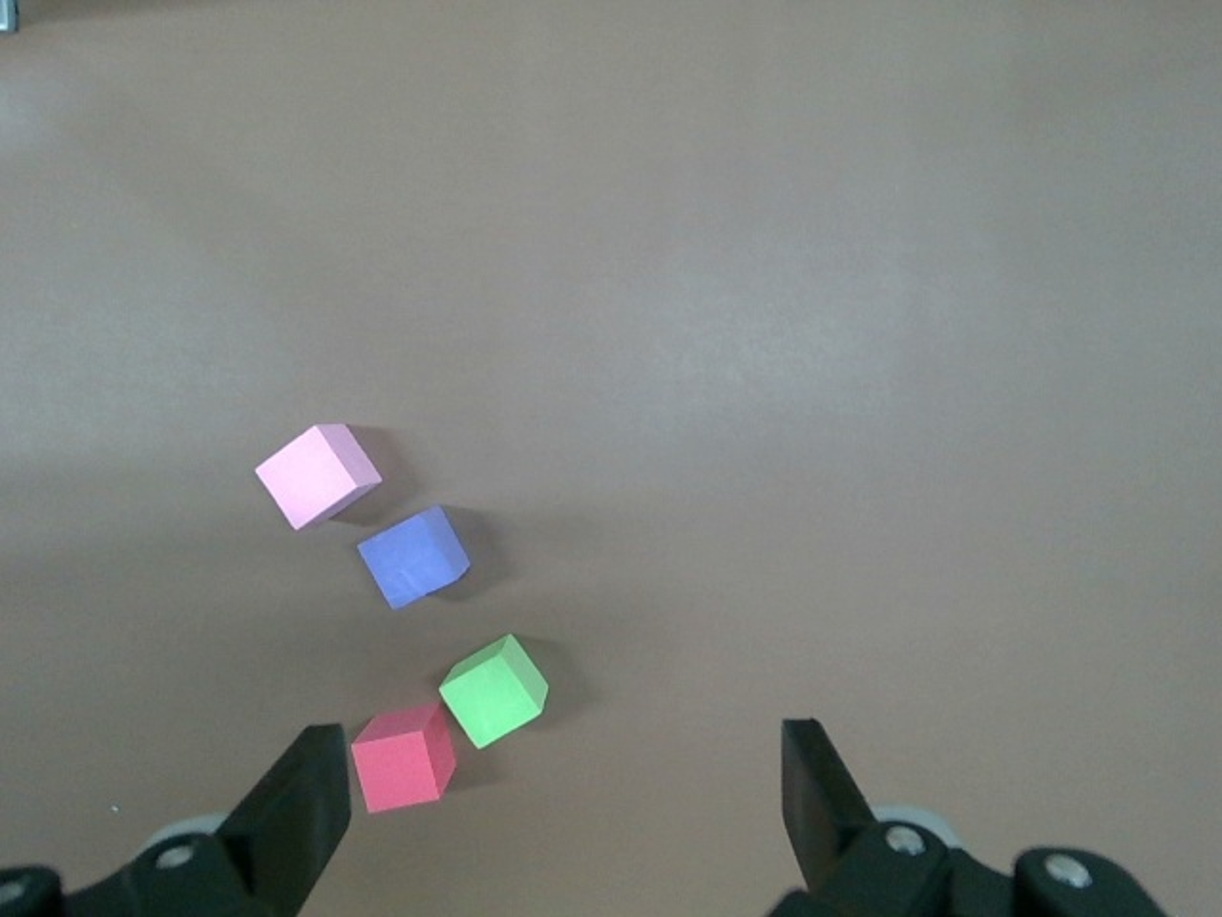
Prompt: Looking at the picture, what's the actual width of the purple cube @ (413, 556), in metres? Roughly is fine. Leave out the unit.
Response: 0.07

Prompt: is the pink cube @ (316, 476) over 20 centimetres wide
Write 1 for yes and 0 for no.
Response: 0

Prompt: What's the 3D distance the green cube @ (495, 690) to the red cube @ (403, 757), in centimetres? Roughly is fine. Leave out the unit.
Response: 9

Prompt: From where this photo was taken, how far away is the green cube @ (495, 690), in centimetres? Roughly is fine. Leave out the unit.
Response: 59

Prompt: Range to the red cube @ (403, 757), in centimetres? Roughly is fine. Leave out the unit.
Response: 59

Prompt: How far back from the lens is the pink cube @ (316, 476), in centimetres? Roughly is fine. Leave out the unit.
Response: 58

